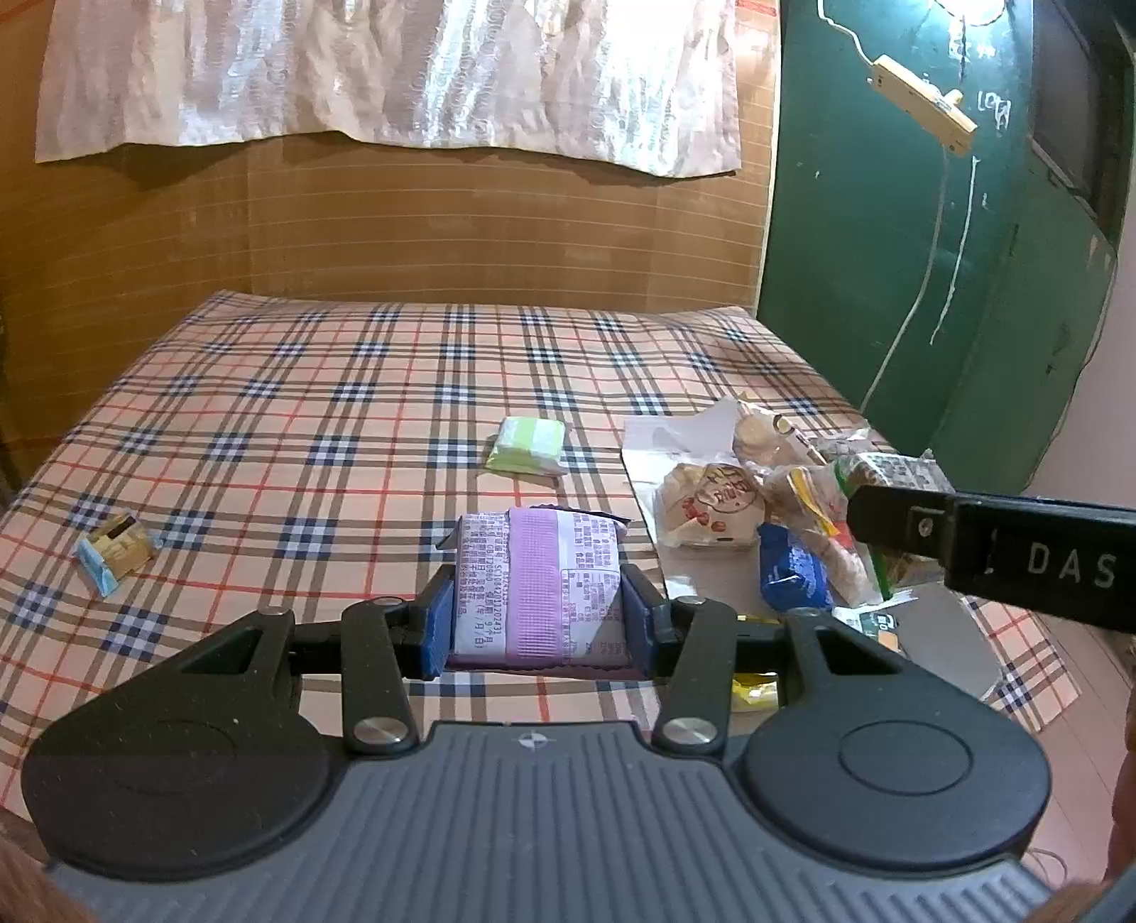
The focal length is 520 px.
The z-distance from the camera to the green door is 0.650 m.
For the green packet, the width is 0.055 m.
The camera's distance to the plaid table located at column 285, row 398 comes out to 0.457 m.
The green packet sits 0.414 m from the camera.
